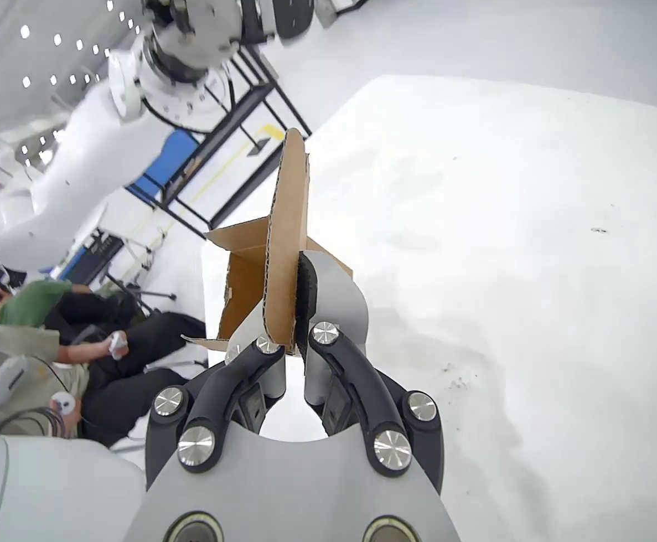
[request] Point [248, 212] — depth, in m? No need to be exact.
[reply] 0.61 metres or so.
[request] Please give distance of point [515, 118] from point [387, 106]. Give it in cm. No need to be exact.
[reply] Approximately 25 centimetres.
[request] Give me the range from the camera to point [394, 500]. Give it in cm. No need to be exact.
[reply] 5 centimetres or so.
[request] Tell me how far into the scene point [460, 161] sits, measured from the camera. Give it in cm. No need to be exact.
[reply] I'd estimate 33 centimetres.
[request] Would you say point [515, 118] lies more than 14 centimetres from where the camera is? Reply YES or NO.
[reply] YES
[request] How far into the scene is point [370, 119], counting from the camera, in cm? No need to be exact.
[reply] 51 centimetres or so.
